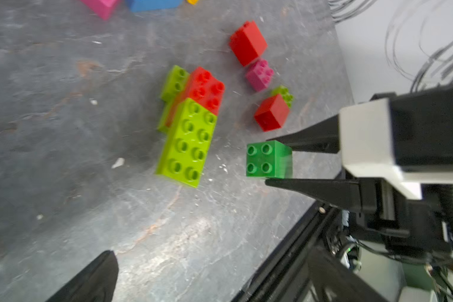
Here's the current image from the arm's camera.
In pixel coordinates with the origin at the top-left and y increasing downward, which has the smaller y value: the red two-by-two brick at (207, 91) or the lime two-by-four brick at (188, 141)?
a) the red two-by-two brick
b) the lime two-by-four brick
a)
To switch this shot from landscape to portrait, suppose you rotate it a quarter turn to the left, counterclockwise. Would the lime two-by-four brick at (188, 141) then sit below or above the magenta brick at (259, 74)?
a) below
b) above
a)
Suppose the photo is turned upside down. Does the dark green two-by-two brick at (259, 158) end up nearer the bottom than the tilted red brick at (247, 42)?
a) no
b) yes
a)
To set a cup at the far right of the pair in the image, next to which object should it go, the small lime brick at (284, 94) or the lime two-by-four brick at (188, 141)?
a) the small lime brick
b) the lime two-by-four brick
a)
